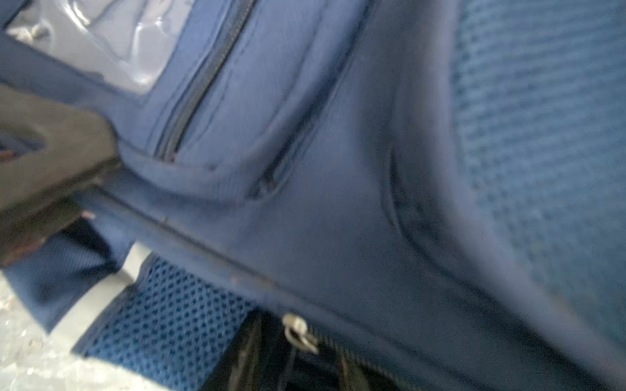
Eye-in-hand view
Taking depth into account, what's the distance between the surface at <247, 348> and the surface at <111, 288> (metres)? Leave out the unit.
0.066
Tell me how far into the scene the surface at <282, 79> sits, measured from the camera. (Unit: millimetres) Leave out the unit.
68
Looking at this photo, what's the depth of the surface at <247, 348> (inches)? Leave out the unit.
2.7
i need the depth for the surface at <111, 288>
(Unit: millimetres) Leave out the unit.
90
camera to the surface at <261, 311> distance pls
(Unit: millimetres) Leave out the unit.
82
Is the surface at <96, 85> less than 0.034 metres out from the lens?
No.
